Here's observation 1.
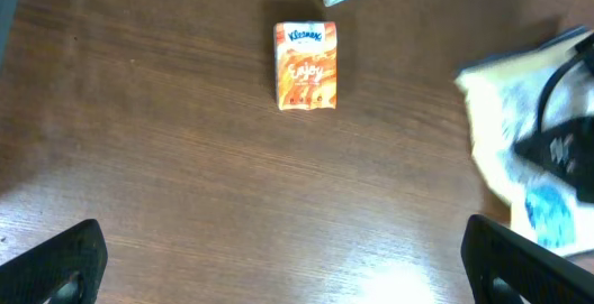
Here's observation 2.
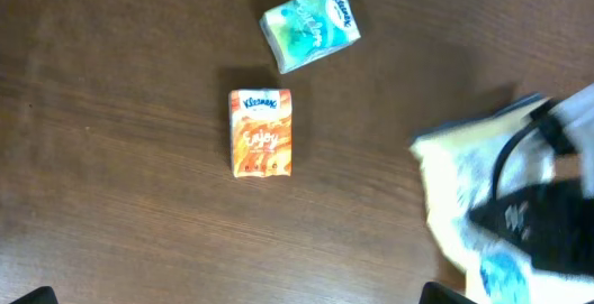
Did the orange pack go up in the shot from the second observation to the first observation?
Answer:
Yes.
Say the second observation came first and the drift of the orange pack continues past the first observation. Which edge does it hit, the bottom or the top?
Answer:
The top.
